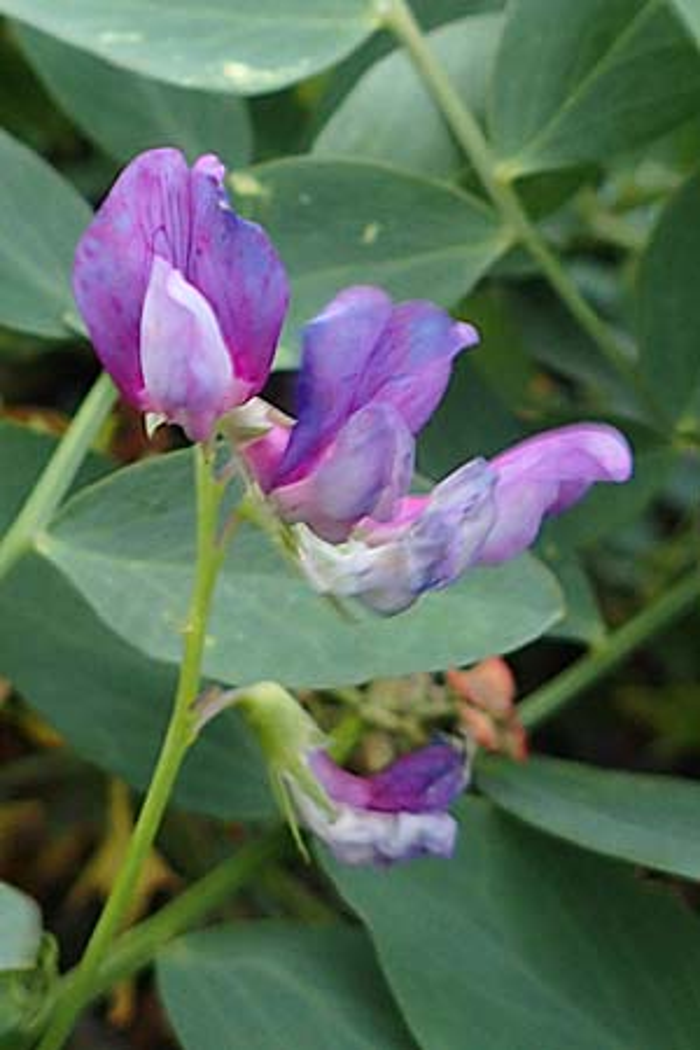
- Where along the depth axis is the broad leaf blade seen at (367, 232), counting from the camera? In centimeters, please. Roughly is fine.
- 29 cm
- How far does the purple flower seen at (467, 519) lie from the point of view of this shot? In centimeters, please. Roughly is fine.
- 23 cm
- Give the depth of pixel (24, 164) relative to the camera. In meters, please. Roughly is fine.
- 0.29 m
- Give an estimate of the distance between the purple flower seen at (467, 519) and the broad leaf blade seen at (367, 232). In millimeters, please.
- 66 mm
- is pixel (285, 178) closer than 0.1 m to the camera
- no
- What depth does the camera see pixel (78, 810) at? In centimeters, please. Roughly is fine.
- 36 cm
